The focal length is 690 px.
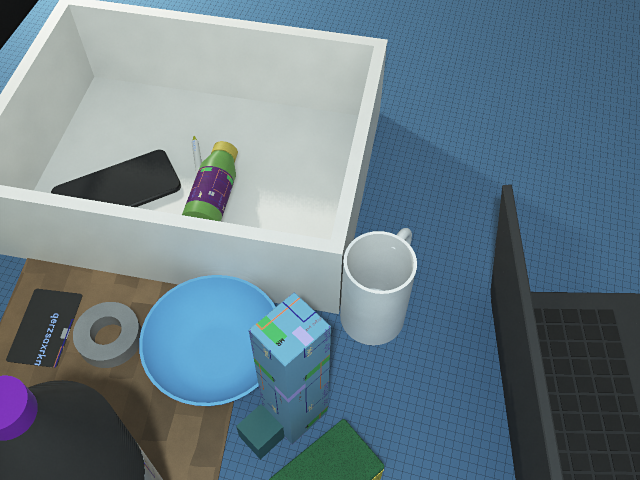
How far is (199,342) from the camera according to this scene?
0.715m

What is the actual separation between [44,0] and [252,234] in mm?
615

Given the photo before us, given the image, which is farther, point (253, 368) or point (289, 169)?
point (289, 169)

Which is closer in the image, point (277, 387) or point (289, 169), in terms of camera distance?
point (277, 387)

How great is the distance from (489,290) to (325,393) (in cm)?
23.6

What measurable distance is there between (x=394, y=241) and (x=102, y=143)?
0.416 metres

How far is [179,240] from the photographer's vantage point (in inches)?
26.69

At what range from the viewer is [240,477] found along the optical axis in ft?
2.122

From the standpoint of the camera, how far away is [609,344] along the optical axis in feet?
2.327

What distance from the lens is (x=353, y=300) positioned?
66.1 centimetres

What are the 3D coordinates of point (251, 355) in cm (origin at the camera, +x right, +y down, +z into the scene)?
(-7.0, 11.8, 70.7)

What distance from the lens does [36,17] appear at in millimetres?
1004

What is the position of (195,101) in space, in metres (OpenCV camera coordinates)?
(-0.163, -0.182, 0.909)

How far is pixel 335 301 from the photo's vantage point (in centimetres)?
71.9

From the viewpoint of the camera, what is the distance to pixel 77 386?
438 millimetres

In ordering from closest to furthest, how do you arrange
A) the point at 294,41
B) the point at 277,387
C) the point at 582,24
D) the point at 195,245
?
the point at 277,387
the point at 195,245
the point at 294,41
the point at 582,24

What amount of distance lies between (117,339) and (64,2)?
0.424 meters
